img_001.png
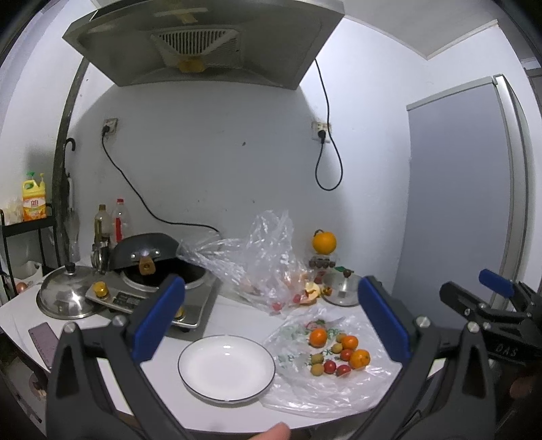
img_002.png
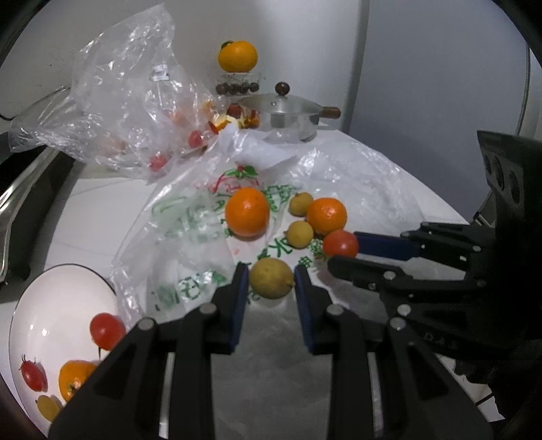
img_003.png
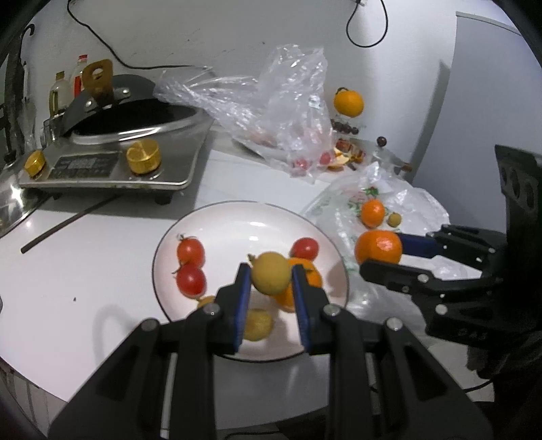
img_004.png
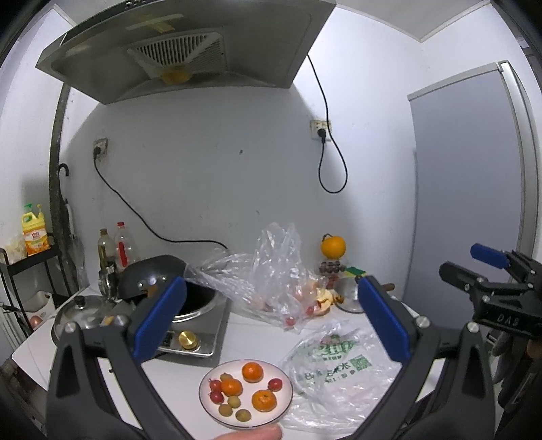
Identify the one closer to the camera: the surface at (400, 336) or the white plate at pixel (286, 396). The surface at (400, 336).
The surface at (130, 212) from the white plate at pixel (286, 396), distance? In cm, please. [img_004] 85.5 cm.
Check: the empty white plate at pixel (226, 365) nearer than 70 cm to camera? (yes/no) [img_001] Yes.
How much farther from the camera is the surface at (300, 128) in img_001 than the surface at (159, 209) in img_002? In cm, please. 68.0 cm.
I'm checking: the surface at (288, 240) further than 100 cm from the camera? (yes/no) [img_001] No.
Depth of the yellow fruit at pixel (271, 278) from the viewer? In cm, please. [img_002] 10.9 cm.
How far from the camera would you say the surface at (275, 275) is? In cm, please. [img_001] 58.6 cm.
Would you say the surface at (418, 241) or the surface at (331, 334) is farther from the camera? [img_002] The surface at (418, 241).
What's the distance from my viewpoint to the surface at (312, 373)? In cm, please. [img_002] 11.1 cm.
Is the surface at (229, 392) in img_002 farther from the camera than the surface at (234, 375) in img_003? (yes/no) No.
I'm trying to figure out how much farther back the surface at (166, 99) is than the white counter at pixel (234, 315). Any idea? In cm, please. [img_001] 20.9 cm.
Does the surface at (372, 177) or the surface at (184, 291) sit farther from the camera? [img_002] The surface at (372, 177).
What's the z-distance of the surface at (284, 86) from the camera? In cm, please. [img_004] 75.1 cm.
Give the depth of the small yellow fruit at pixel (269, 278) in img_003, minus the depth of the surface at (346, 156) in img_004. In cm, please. -72.7 cm.
